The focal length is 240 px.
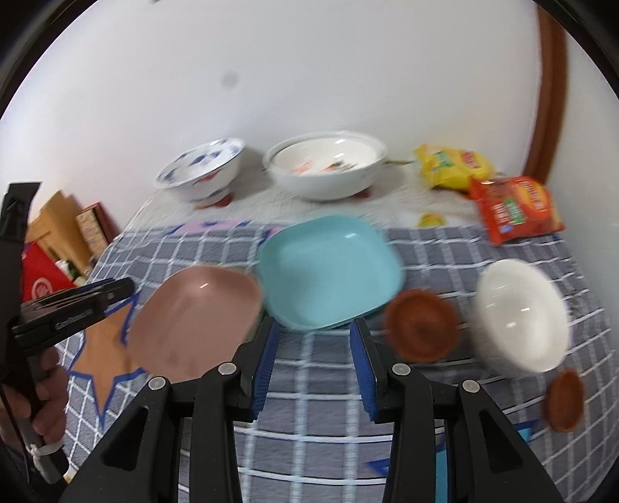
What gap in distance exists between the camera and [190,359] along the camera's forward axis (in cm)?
20.6

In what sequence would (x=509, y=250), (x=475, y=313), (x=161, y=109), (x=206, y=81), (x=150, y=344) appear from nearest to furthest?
(x=475, y=313) < (x=150, y=344) < (x=509, y=250) < (x=206, y=81) < (x=161, y=109)

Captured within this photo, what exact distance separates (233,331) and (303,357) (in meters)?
0.076

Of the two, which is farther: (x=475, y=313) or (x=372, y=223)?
(x=372, y=223)

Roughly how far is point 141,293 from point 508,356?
1.380ft

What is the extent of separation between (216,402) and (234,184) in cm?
46.0

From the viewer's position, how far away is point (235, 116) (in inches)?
15.82

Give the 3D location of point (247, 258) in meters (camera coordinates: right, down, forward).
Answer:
(-0.086, -0.007, 0.294)

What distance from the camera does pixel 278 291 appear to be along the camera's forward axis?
252 mm

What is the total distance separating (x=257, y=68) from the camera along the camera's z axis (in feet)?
1.080

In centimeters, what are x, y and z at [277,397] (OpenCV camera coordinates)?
(-3.2, 11.5, 18.1)

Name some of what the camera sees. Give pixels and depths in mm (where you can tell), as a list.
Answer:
- brown saucer (422, 327): 207 mm
- white bowl (522, 313)

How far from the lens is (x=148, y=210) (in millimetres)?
433

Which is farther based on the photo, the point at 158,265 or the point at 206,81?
the point at 206,81

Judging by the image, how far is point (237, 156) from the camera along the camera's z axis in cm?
35.8

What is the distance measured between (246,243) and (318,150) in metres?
0.245

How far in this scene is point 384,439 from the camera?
0.150 metres

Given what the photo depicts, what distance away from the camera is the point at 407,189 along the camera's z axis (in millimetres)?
375
